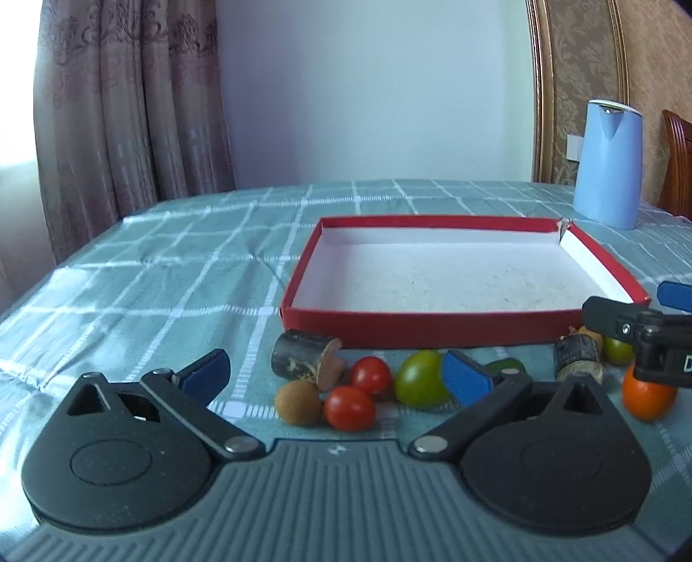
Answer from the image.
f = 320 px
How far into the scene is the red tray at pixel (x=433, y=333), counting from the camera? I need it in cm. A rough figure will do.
about 21 cm
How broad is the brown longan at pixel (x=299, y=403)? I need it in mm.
about 26 mm
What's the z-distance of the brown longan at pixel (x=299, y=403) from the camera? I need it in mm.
about 161 mm
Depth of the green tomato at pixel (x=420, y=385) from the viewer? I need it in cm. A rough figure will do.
about 16 cm
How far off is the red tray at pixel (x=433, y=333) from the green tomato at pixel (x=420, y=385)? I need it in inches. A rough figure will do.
about 2 in
